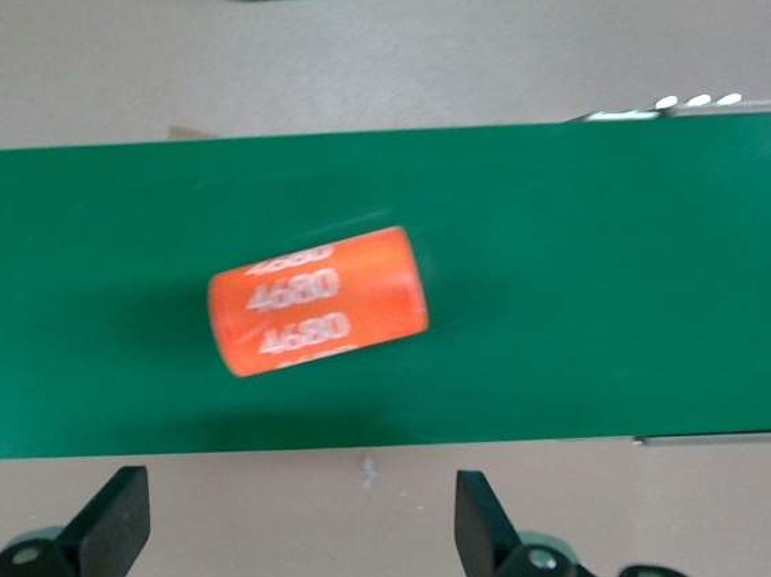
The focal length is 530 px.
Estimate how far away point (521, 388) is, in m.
0.25
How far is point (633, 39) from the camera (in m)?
0.28
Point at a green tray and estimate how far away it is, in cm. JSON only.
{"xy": [595, 256], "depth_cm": 23.7}
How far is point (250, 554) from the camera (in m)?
0.35
